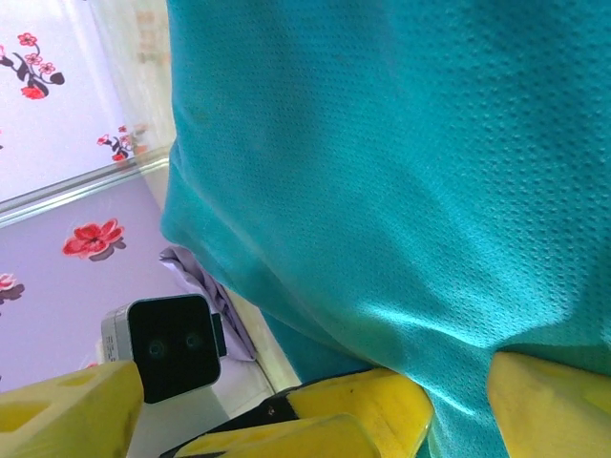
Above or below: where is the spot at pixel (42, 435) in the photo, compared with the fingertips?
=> below
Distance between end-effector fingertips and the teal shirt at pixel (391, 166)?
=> 5.4 centimetres
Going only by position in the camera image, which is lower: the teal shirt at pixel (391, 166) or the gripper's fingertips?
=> the gripper's fingertips
